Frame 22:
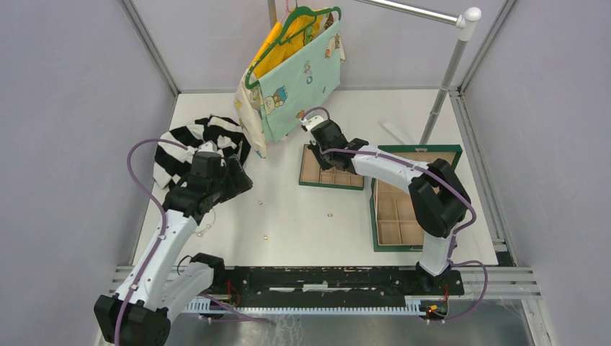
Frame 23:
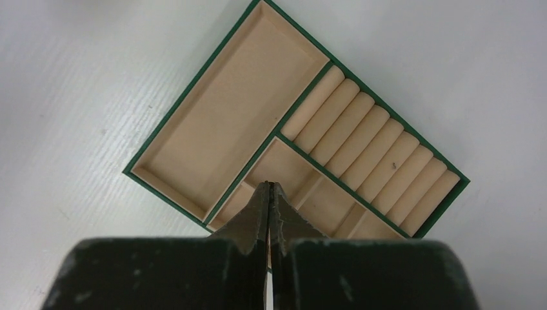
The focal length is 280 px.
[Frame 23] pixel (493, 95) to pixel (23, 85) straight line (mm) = 368
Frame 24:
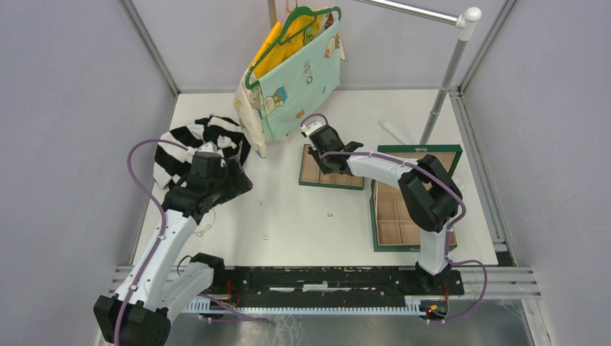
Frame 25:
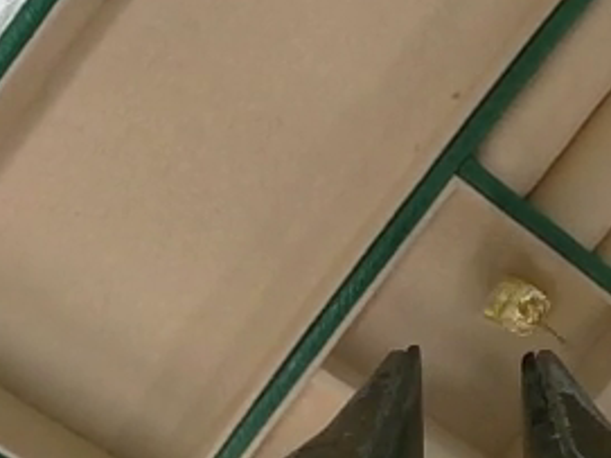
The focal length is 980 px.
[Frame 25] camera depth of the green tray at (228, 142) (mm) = 178
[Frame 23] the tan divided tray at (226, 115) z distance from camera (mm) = 211
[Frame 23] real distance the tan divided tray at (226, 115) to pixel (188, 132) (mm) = 32
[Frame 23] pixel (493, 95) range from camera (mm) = 237
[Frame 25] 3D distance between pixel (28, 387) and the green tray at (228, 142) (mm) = 57
